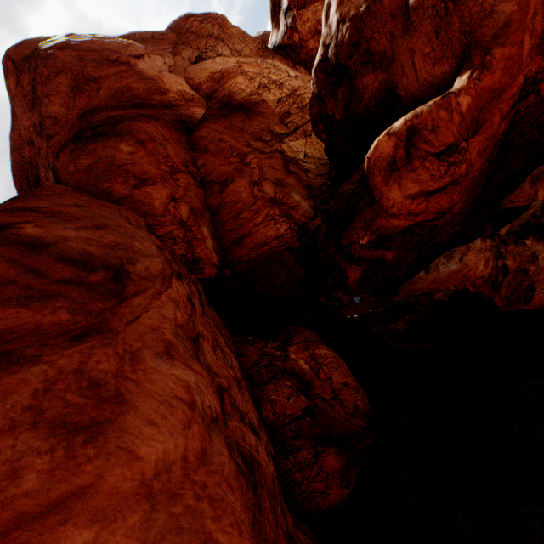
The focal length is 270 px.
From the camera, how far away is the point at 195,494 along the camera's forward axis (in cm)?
646

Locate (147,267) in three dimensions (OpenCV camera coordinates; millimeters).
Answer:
(-4678, -176, 10219)

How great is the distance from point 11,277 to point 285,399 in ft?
36.1

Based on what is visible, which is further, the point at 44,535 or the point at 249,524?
the point at 249,524

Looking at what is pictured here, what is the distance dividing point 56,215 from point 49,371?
609 cm

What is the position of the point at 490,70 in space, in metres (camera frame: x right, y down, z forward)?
(5.71, -5.29, 7.13)

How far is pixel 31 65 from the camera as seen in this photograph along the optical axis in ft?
62.7

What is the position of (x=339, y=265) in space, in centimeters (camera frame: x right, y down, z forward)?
(316, -30, 1270)

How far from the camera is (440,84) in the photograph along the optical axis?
27.5ft

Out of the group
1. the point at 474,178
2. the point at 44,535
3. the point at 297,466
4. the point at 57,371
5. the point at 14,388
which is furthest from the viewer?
the point at 297,466

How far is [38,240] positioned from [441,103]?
12.8 metres

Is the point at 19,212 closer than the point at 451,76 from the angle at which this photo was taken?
No

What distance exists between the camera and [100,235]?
9930mm

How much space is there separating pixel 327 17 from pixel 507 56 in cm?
714

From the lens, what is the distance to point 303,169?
17547 mm

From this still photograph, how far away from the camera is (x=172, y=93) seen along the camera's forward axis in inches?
659

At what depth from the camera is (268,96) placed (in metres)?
18.0

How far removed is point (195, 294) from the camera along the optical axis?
13.1 meters

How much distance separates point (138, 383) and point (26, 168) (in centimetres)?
2520

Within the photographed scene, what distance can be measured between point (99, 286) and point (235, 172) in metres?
9.96

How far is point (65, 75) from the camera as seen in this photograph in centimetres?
1591

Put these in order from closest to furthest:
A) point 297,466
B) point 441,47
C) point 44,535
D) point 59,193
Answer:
point 44,535 < point 441,47 < point 297,466 < point 59,193

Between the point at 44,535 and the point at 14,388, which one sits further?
the point at 14,388
